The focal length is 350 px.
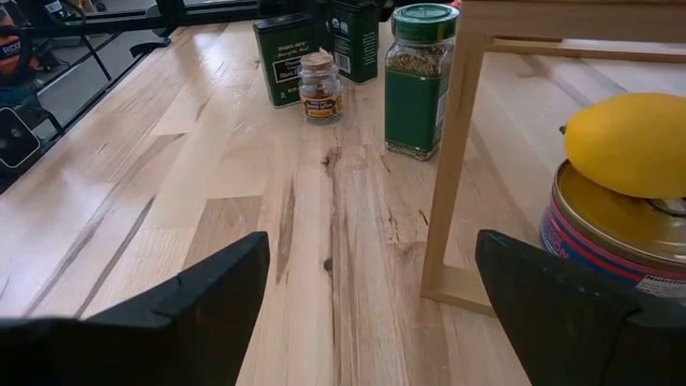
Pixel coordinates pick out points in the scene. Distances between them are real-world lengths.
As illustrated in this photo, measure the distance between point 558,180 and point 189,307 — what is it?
0.198 metres

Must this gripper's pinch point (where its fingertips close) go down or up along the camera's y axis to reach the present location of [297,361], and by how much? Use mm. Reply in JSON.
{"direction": "down", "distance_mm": 66}

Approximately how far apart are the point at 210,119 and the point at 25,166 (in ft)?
0.553

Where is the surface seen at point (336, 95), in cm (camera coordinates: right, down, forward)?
(-0.4, -9.1, 32.8)

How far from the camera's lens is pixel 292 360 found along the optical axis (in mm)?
173

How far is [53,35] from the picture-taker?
0.647m

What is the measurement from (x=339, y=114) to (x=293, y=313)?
0.684 feet

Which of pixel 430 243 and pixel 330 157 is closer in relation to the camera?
pixel 430 243

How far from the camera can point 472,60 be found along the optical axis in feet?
0.340

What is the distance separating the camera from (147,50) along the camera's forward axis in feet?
1.812

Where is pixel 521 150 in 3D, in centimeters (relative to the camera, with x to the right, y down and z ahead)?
(15.0, -3.5, 28.7)

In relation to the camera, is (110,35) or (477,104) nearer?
(477,104)

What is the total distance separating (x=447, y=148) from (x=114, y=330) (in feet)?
0.368

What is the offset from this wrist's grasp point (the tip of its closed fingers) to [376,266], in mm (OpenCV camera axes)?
(12, 26, 102)

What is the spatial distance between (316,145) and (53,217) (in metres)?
0.216

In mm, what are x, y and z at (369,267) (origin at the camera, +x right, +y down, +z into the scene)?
(18, 45, 211)

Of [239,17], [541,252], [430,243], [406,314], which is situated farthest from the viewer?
[239,17]

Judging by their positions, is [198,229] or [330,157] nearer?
[198,229]

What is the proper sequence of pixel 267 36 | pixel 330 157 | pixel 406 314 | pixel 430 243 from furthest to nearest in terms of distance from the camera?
pixel 267 36
pixel 330 157
pixel 406 314
pixel 430 243

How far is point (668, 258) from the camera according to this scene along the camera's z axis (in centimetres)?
15.1

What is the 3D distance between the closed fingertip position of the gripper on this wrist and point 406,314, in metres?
0.094

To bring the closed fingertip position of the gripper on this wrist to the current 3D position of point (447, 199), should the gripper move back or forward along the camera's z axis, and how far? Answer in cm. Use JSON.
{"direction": "forward", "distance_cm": 3.2}

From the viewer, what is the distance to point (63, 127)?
0.375 m

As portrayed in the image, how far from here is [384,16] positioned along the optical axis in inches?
19.18

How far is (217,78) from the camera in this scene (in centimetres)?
44.5

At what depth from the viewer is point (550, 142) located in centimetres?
29.3

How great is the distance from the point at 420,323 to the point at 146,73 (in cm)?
48.6
